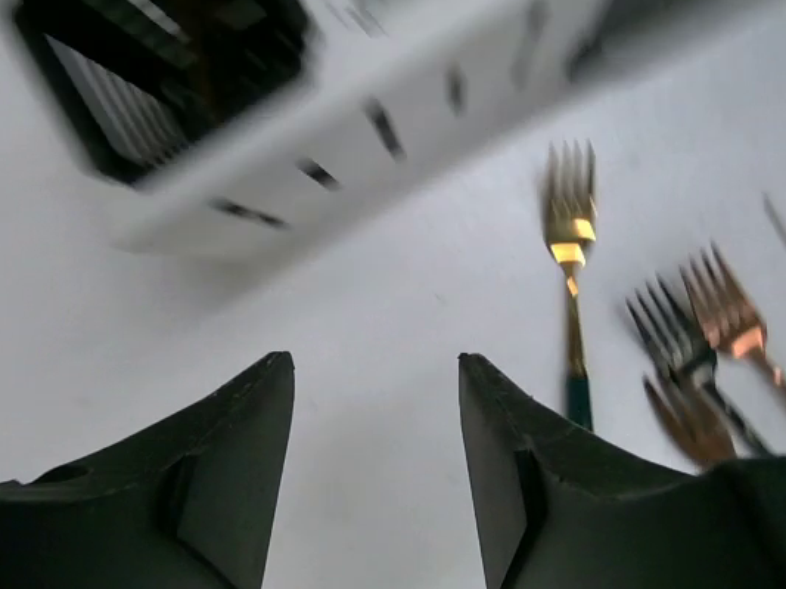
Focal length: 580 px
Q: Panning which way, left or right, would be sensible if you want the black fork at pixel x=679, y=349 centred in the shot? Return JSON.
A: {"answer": "right"}
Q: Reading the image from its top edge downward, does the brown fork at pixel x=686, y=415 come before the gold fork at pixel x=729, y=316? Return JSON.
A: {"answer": "no"}
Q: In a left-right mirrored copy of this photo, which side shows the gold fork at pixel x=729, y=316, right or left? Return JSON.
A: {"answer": "left"}
